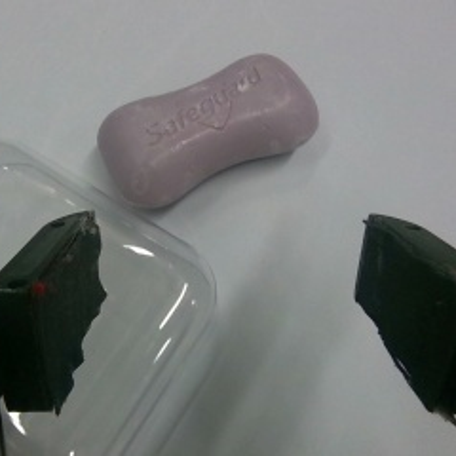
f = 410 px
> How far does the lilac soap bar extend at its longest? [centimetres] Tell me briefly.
Around 9.1 centimeters, longest side.
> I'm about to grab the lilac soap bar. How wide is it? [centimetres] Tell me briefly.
Around 3.8 centimeters across.
